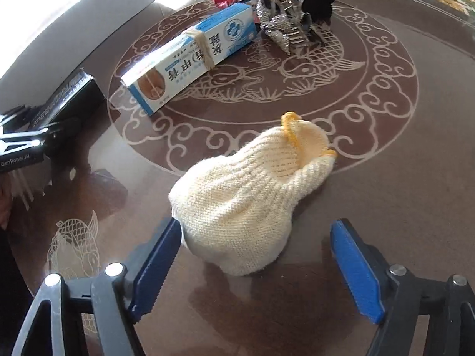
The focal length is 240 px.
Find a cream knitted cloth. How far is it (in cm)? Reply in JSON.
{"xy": [233, 206], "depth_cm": 11.2}
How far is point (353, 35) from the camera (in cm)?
22.8
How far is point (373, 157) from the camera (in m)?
0.153
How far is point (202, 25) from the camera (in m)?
0.193
